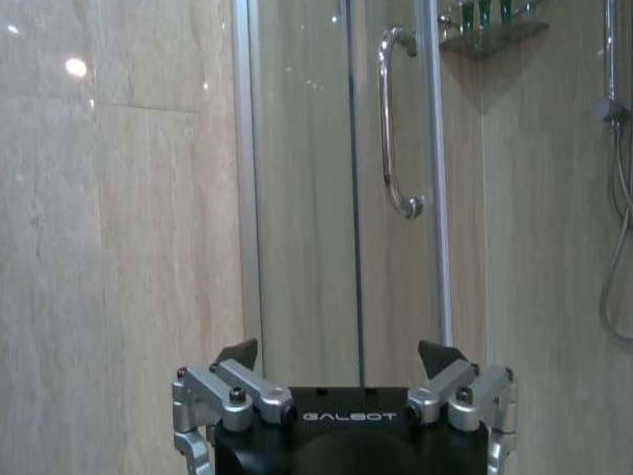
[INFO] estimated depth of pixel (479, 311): 1179 mm.
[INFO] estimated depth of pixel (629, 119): 809 mm.
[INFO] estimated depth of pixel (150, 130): 666 mm.
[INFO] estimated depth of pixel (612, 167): 850 mm.
